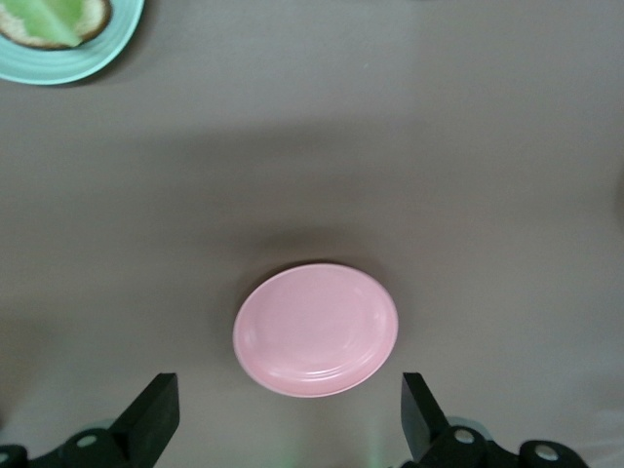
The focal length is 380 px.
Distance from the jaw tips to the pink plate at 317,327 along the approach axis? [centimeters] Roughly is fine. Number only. 31
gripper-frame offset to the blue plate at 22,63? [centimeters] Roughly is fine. 24 to the left / 20 up / 17 forward
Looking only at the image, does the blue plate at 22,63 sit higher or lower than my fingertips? higher
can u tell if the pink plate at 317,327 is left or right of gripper right
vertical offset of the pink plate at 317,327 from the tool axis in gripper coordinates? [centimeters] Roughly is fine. 8 down
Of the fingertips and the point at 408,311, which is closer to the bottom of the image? the fingertips
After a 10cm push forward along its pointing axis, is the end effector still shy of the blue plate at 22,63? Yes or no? yes
